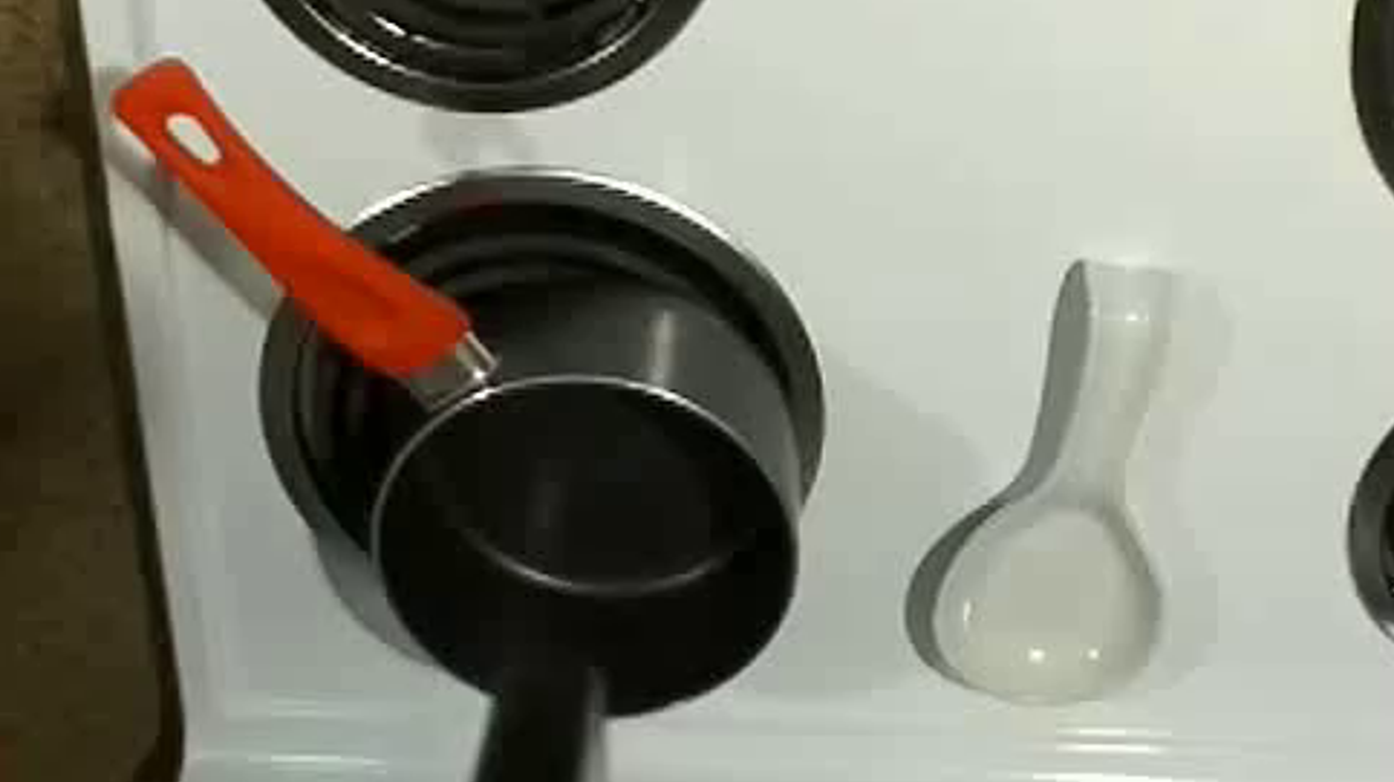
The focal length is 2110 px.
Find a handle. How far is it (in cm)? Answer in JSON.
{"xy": [376, 307], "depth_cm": 75.2}
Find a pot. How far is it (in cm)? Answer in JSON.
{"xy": [593, 474], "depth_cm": 83.5}
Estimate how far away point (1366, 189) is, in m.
0.829
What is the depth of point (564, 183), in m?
0.818
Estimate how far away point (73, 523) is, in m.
0.949
